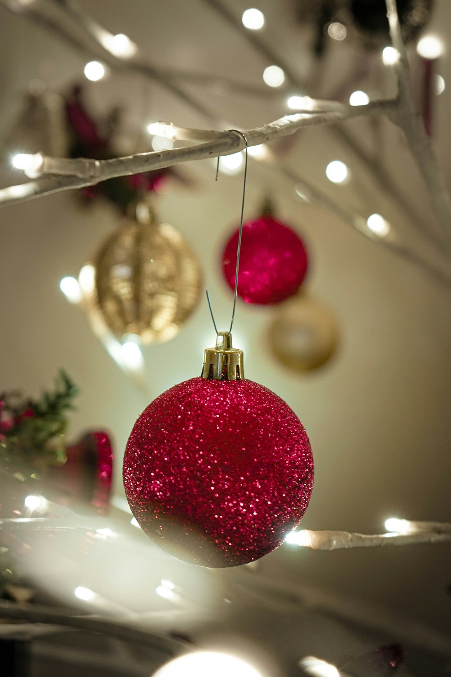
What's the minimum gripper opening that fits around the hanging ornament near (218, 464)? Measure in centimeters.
~5.5 cm
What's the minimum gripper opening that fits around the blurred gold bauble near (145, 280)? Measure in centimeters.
~5.8 cm
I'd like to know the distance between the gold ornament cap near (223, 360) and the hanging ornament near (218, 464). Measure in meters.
~0.039 m
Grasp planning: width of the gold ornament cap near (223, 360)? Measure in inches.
~0.5 in
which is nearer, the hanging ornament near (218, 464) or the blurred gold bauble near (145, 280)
The hanging ornament
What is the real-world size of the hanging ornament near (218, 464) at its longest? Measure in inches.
~5.0 in
